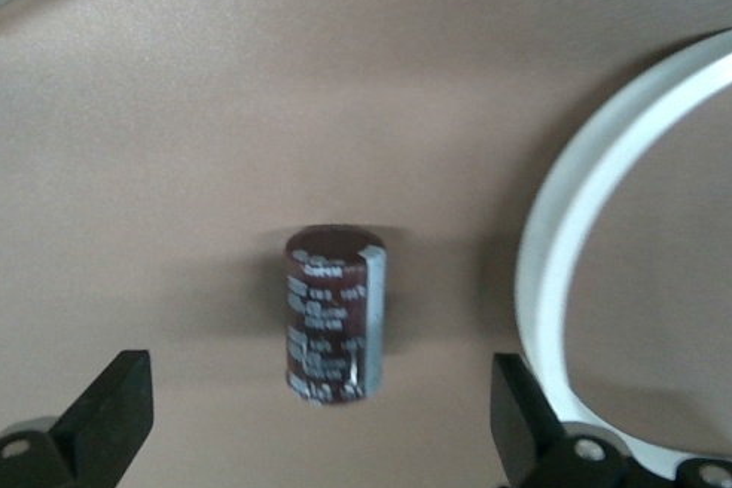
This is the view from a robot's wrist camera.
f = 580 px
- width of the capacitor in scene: 0.03 m
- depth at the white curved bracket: 0.15 m
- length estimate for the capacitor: 0.05 m
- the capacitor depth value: 0.16 m
